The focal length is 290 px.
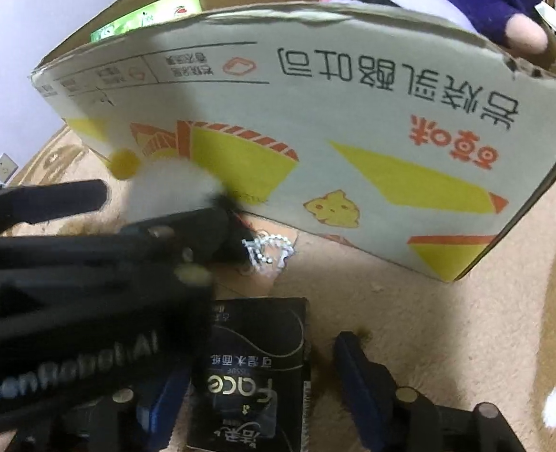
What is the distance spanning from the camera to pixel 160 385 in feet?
0.234

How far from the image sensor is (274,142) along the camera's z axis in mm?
95

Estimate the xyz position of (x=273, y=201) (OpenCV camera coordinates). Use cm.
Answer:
(-0.2, -1.1, 13.4)

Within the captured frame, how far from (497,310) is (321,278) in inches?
3.57

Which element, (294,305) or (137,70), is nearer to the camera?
(137,70)

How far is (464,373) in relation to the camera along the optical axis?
0.321ft

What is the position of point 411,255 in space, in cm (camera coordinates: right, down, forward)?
(5.8, 1.2, 11.9)

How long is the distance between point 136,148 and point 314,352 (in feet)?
0.450

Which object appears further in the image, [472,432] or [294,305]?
[294,305]

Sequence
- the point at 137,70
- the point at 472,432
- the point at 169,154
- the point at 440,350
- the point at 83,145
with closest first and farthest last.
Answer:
the point at 472,432 → the point at 137,70 → the point at 440,350 → the point at 169,154 → the point at 83,145

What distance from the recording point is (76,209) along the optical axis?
125 millimetres

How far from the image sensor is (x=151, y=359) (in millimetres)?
56

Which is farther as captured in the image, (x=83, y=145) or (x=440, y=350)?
(x=83, y=145)

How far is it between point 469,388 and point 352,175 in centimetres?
10.4

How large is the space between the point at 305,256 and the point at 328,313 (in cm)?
3.1

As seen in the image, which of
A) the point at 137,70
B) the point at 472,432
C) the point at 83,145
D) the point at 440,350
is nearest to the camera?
the point at 472,432

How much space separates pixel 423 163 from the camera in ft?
0.240

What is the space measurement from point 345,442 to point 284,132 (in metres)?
0.119

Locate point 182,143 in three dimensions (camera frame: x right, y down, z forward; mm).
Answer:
(-41, -37, 120)

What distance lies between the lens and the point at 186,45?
0.067 meters

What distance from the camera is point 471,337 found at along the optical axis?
4.14 inches

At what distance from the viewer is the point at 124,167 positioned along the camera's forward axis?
178mm

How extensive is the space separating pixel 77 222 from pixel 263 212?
153 mm
